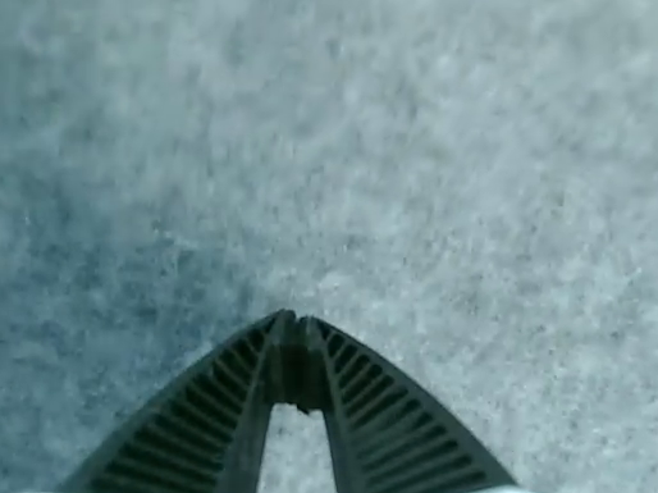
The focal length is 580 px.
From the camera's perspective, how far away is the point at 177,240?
0.151 metres

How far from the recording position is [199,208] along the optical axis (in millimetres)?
154

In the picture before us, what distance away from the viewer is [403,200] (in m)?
0.160

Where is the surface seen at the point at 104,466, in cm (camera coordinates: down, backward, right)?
(3.2, -8.6, -3.3)

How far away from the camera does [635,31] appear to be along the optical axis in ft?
0.589

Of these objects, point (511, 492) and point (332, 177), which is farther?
point (332, 177)

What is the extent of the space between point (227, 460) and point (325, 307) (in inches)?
2.54

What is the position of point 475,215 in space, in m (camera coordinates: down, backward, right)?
(-0.009, -0.161, 0.041)

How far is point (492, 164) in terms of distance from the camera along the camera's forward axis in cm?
16.5

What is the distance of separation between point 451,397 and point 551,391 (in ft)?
0.089

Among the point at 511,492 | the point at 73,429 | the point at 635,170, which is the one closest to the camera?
the point at 511,492

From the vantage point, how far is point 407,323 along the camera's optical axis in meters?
0.153

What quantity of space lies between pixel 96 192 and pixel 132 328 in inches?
1.46

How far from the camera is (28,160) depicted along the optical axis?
0.153 m

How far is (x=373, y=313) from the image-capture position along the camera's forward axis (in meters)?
0.153

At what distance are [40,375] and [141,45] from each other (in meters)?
0.092

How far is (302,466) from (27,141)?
11.0 cm

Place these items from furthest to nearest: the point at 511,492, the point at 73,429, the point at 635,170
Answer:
the point at 635,170 → the point at 73,429 → the point at 511,492

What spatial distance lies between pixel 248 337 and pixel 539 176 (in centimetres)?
9.8

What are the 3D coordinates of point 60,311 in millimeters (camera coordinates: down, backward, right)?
(16, -145, -66)

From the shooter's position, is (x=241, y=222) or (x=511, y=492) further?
(x=241, y=222)

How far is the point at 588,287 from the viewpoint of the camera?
159mm
